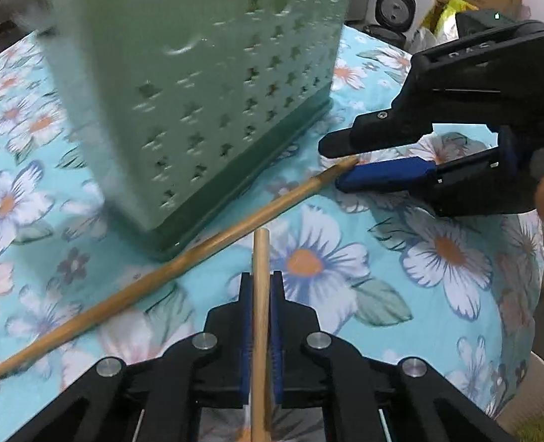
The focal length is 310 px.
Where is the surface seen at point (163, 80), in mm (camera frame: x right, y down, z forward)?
(-34, -45, 87)

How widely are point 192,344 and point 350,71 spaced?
276mm

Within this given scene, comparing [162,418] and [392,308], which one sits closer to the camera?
[162,418]

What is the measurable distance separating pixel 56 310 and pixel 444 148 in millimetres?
269

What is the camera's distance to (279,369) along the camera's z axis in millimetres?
72

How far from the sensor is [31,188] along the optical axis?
0.493ft

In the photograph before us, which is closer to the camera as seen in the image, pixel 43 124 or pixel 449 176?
pixel 449 176

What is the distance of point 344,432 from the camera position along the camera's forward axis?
0.158 feet

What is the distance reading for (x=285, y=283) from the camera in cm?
13.3

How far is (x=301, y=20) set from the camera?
133 millimetres

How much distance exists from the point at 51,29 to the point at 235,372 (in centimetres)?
11.0

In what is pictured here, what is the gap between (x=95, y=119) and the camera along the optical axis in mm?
80

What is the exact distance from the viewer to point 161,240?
13.5 cm

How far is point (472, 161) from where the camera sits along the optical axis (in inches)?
6.04

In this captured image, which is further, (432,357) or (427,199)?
(427,199)

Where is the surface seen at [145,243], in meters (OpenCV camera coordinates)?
(-0.059, 0.011, 0.136)

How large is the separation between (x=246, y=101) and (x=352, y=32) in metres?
0.293

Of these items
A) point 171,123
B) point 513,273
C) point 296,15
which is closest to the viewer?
point 171,123

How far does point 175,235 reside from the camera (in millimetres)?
139

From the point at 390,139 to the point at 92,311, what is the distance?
16.2cm

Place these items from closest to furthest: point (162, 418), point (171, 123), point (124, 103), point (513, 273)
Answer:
point (162, 418)
point (124, 103)
point (171, 123)
point (513, 273)

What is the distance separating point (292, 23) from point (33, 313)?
0.613 feet

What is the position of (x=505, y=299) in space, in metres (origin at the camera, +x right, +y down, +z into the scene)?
(0.134, 0.047, 0.136)
